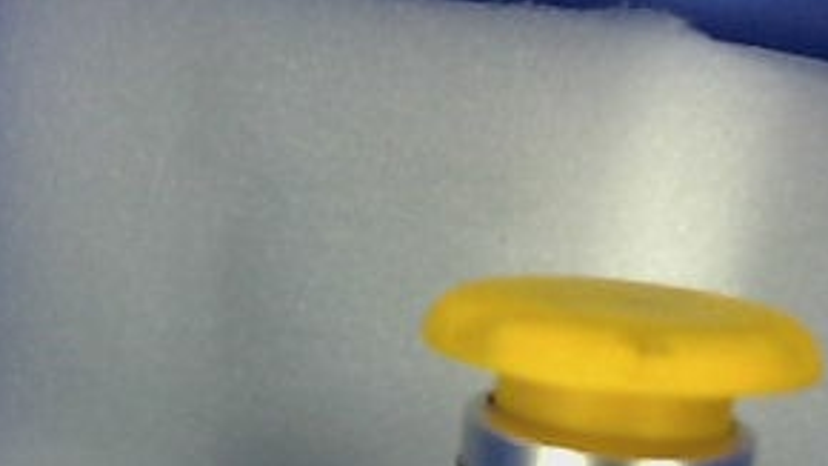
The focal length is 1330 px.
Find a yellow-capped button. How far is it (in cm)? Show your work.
Pixel: (601, 361)
Edge pixels: (439, 350), (814, 381)
Size in the image = √((814 - 439)² + (381 - 350)²) = 376 px
Actual size ≈ 3.8 cm
Distance = focal length × actual size / size in the image = 1330 × 3.8 / 376 = 13.4 cm
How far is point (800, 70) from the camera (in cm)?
16.9
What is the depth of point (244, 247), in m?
0.173
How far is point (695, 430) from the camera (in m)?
0.128
